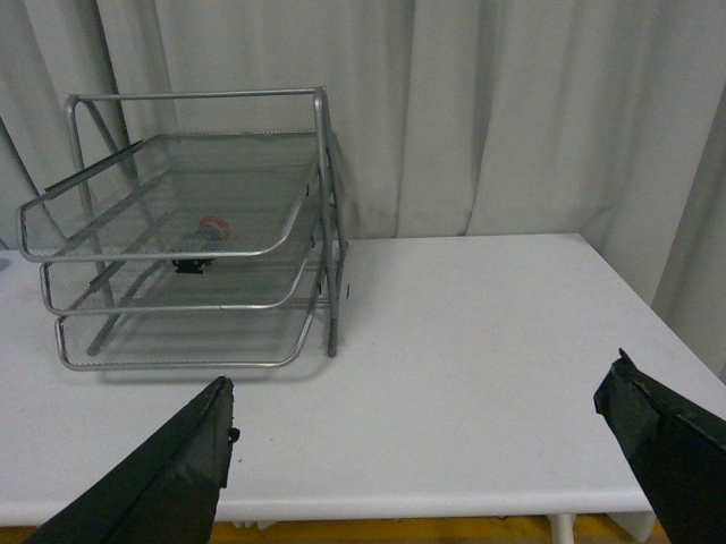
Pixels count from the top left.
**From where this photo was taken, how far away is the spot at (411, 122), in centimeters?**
62.3 cm

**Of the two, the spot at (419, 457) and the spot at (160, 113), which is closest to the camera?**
The spot at (419, 457)

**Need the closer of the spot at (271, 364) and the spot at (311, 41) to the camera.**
The spot at (271, 364)

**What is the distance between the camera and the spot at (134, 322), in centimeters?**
56.5 cm

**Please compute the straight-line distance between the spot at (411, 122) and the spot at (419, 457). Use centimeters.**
43.8 cm

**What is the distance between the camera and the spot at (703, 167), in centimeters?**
62.6 cm

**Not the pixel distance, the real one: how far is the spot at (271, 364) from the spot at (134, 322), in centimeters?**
23.8 cm

